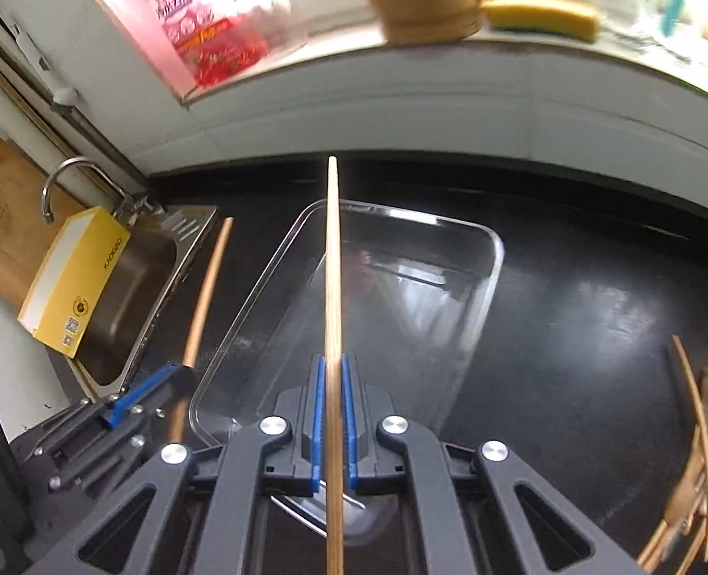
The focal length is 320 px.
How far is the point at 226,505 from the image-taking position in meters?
0.049

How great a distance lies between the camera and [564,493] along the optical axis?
167 millimetres

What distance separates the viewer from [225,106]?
0.354 metres

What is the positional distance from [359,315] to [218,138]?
0.357m

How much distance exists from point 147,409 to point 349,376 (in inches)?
4.37

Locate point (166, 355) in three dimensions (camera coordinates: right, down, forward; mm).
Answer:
(-245, 90, 362)

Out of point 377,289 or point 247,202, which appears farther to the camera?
point 247,202

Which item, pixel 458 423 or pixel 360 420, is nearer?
pixel 360 420

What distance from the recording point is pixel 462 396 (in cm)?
23.7

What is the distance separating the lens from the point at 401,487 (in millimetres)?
66

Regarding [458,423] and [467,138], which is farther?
[467,138]

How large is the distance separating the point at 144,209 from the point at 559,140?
2.149 ft

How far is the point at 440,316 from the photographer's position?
273 mm

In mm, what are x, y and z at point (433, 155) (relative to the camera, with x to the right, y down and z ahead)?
(88, -143, 321)

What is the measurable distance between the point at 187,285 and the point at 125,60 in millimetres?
370

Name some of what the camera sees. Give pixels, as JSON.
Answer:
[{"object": "clear tray", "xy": [478, 287]}]

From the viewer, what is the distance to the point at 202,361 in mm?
338

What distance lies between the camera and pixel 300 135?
0.371 m
